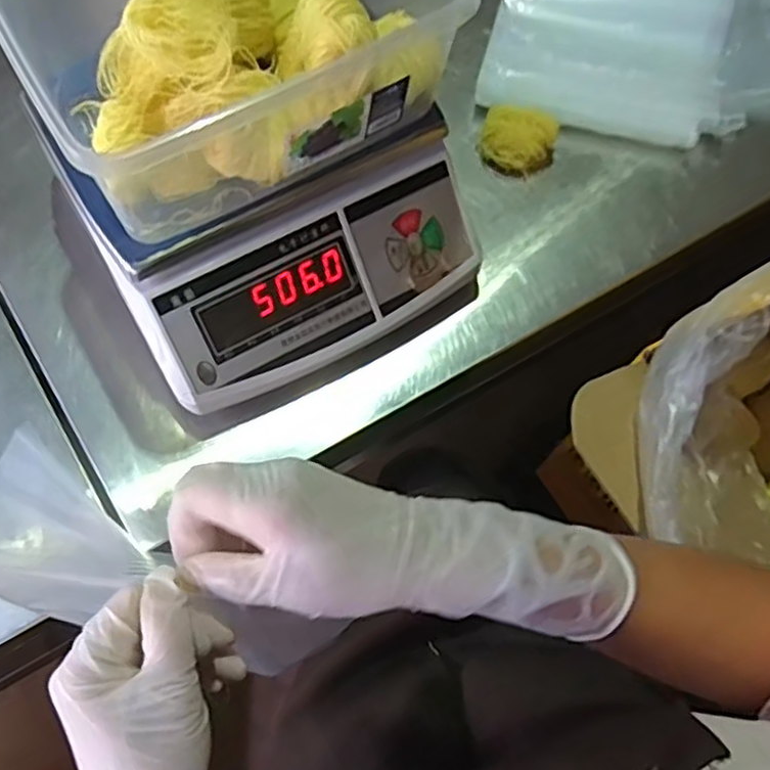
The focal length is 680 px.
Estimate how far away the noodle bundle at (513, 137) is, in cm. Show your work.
Endpoints: (478, 140), (557, 140)
Actual size ~ 7.1 cm
Size in pixels = 557 - 478 = 79 px
Depth = focal length * actual size / size in pixels = 680 * 7.1 / 79 = 61.1 cm
